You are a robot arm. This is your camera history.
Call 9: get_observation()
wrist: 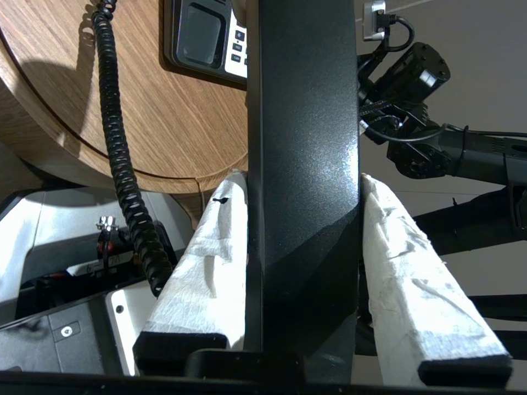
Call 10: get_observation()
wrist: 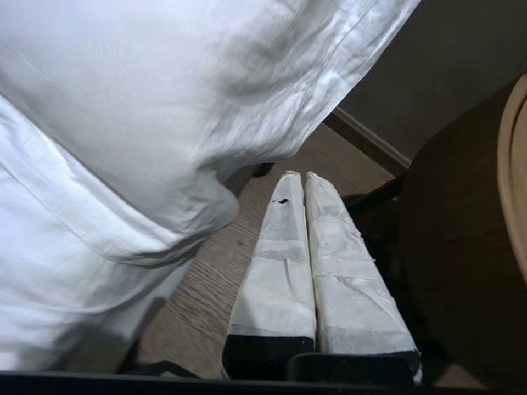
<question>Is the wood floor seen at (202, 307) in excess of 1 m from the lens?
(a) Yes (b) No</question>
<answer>b</answer>
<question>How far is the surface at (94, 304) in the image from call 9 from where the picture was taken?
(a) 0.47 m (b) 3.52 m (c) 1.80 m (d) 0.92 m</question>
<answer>a</answer>
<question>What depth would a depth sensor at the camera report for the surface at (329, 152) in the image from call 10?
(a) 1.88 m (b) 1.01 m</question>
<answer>b</answer>
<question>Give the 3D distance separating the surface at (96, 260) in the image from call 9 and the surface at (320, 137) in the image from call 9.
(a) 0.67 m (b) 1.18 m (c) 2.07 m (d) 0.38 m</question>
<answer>a</answer>
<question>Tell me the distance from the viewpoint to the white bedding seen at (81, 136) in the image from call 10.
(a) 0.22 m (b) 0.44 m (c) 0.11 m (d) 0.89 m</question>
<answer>a</answer>
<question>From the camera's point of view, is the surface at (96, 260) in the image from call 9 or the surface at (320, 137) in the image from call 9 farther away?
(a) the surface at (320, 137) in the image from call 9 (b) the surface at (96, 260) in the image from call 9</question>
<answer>b</answer>
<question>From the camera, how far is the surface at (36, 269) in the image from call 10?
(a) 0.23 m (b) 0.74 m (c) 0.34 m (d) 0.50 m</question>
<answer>a</answer>
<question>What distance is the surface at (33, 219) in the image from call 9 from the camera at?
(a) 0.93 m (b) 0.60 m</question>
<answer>b</answer>
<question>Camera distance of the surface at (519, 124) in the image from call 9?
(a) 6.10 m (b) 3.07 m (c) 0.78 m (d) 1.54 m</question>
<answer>c</answer>
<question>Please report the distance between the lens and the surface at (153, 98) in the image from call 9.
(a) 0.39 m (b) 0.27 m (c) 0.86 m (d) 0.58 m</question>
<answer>a</answer>
